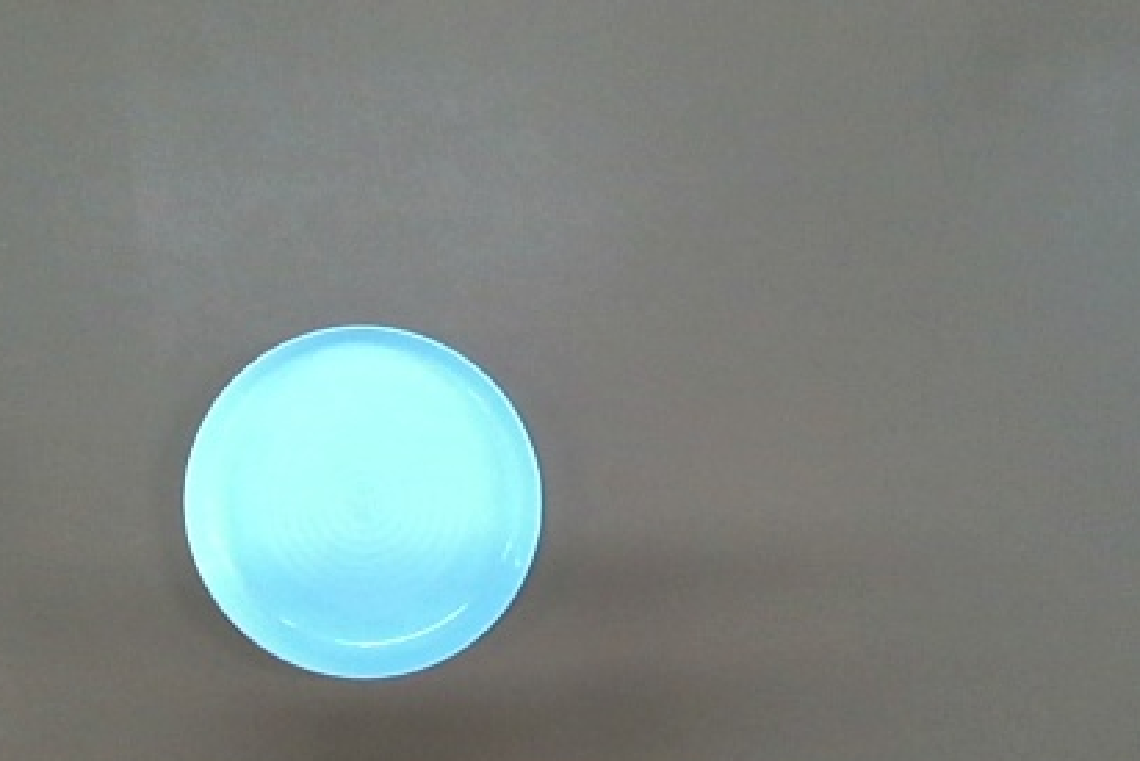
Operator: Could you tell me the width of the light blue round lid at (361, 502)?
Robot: 18.4 centimetres
